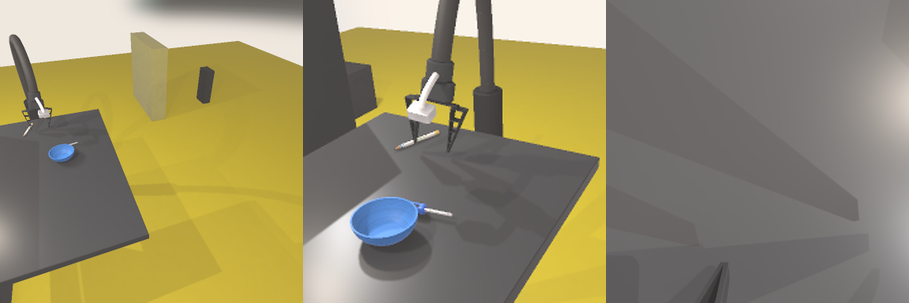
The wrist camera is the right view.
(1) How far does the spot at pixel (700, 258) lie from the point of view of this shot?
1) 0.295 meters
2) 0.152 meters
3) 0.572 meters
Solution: 2)
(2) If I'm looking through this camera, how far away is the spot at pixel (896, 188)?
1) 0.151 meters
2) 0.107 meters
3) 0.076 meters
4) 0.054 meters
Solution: 1)
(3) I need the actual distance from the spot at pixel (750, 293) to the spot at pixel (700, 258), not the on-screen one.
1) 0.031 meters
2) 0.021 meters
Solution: 1)
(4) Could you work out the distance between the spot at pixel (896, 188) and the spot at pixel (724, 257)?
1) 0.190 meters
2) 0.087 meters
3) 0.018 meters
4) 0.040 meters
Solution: 2)
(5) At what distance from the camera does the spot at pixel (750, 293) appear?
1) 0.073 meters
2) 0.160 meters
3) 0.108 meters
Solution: 2)
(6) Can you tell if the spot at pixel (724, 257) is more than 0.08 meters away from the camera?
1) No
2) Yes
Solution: 2)
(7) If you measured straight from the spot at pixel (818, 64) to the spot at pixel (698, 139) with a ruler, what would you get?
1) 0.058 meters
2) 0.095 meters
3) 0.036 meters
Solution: 1)
